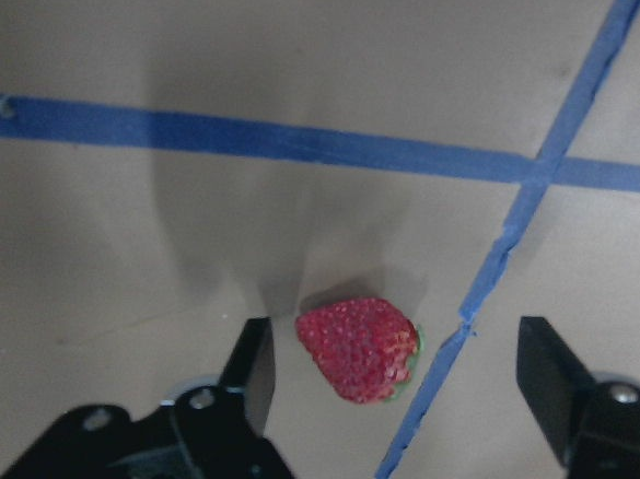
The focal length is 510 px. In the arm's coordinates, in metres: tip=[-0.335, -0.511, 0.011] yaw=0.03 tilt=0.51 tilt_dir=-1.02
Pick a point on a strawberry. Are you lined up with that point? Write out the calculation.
Strawberry: at (361, 341)
Where the gripper would land: (395, 339)
Offset right in the picture ≈ -0.013 m
Offset up in the picture ≈ 0.008 m
Picture right, in the arm's axes = (cos(yaw), sin(yaw)) = (cos(0.03), sin(0.03)) = (1.000, 0.030)
Picture up, in the arm's axes = (-sin(yaw), cos(yaw)) = (-0.030, 1.000)
Move = offset right * picture right + offset up * picture up = -0.013 * (1.000, 0.030) + 0.008 * (-0.030, 1.000) = (-0.013, 0.008) m
Goal = tip + move = (-0.335, -0.511) + (-0.013, 0.008) = (-0.348, -0.503) m
Distance to move = sqrt((-0.013)^2 + 0.008^2) = 0.015 m
Lined up (within 0.02 m)? 0.015 < 0.02, so yes
